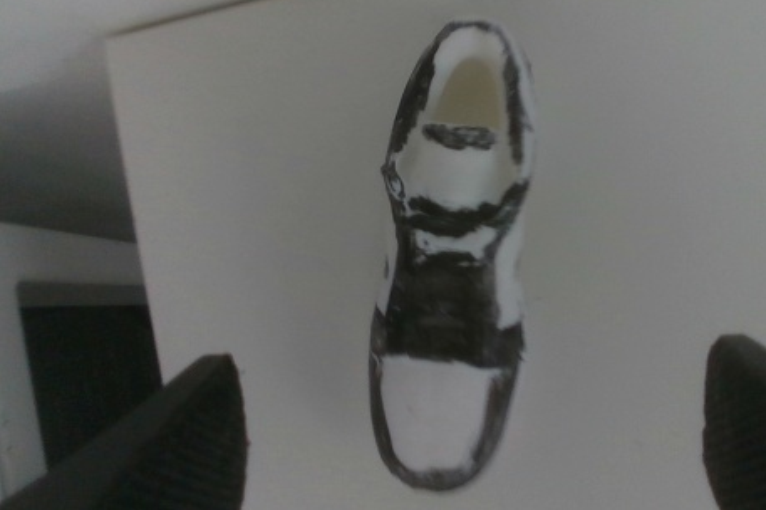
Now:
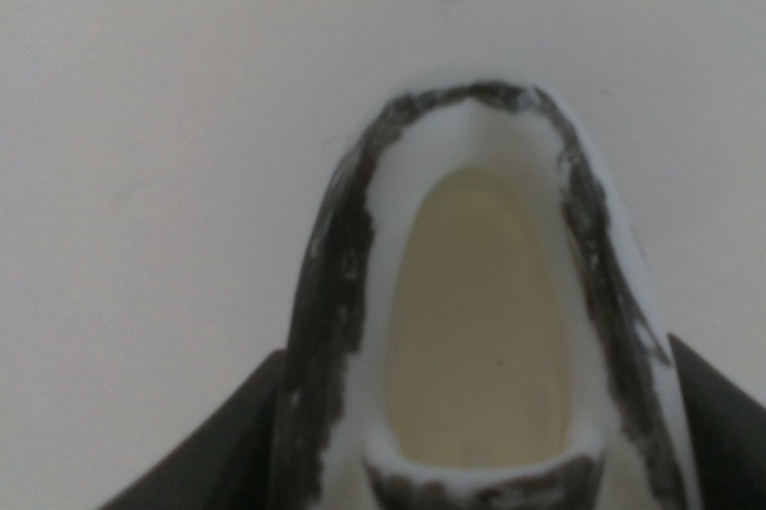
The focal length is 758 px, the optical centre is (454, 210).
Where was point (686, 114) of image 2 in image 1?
out of view
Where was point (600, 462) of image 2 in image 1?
on the gripper
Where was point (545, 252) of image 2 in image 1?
moved
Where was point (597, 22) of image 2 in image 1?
out of view
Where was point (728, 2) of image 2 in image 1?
out of view
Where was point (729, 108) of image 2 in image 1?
out of view
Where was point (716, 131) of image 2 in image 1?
out of view
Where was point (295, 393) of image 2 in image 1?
on the gripper
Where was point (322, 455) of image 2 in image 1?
on the gripper
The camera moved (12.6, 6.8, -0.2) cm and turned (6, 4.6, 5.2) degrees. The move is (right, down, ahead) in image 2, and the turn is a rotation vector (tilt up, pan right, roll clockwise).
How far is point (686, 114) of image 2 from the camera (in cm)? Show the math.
Match in image 1: out of view, so can't triangulate
Depth by eye: about 30.1 cm
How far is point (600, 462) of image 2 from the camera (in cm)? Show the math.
Match in image 1: it moves with the camera, so can't triangulate
Depth by eye: about 10.0 cm
